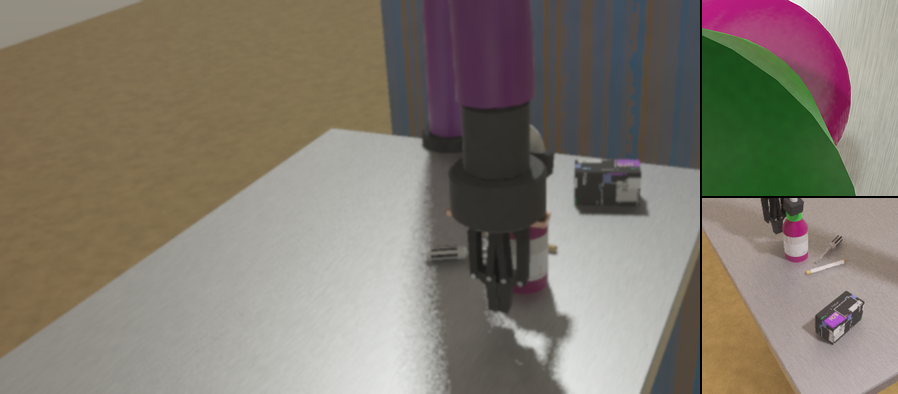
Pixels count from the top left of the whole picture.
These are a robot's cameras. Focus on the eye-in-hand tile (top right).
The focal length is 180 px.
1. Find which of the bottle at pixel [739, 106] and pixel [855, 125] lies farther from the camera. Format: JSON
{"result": "pixel [855, 125]"}
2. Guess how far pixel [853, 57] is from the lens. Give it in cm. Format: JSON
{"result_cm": 11.1}
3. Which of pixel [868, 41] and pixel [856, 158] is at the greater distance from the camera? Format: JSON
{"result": "pixel [856, 158]"}
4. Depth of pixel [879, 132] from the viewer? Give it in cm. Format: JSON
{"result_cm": 12.6}
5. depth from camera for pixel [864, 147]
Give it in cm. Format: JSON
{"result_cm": 12.9}
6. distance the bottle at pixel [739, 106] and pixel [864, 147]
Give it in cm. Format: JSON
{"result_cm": 13.4}
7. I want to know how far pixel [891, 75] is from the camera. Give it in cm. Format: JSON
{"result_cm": 11.6}
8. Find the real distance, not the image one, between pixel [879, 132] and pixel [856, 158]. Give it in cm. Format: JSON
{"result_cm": 2.5}
